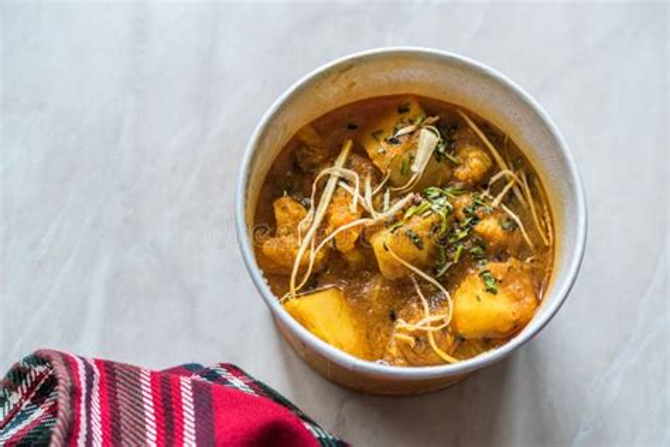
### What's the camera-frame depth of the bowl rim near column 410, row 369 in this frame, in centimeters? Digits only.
47

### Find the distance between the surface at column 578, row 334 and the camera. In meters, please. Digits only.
0.55

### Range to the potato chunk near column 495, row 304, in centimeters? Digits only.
48

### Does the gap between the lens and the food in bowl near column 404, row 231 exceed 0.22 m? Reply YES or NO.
YES

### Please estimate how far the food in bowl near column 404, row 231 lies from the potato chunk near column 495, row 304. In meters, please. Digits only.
0.04

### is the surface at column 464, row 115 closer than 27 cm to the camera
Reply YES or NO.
NO

